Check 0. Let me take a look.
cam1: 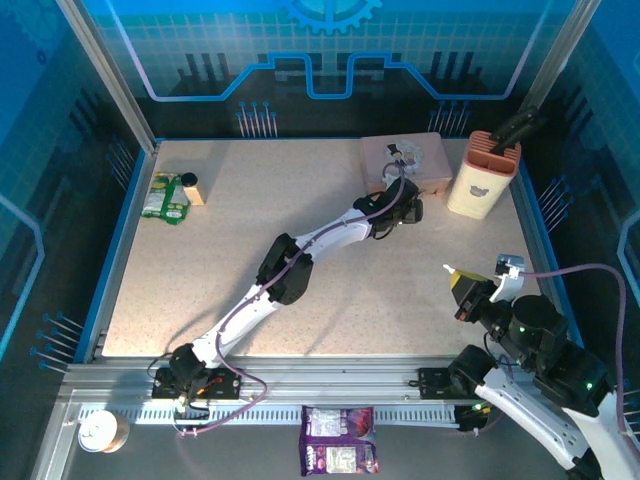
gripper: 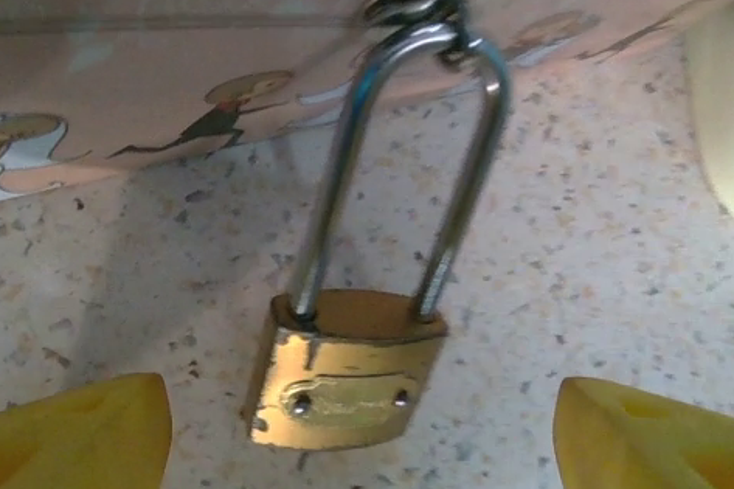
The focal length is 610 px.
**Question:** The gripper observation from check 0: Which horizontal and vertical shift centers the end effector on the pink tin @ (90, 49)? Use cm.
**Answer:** Roughly 2.8 centimeters left and 5.8 centimeters up.

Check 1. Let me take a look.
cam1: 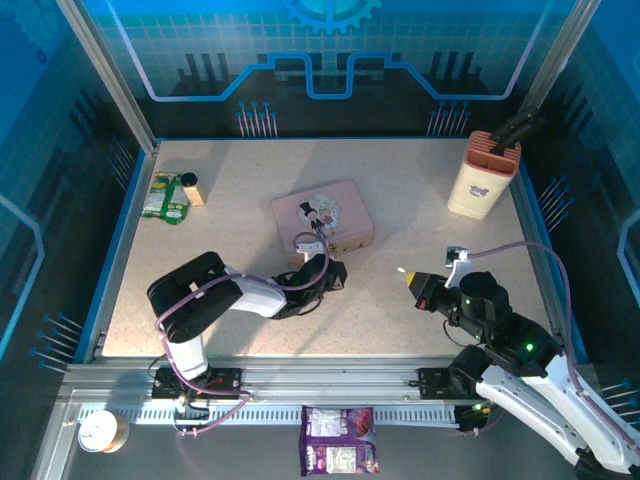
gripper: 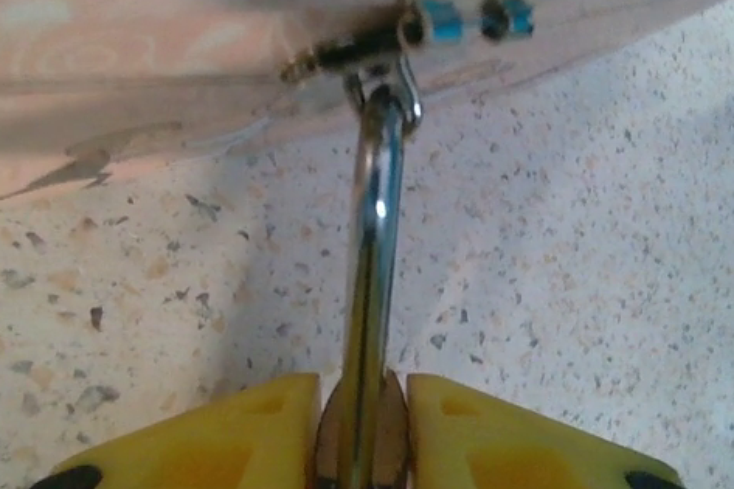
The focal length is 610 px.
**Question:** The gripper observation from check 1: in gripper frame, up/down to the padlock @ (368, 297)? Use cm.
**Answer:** Estimate: 3.3 centimeters up.

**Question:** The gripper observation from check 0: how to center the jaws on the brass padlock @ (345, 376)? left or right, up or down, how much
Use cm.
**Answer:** It needs 0.2 centimeters left and 0.3 centimeters up.

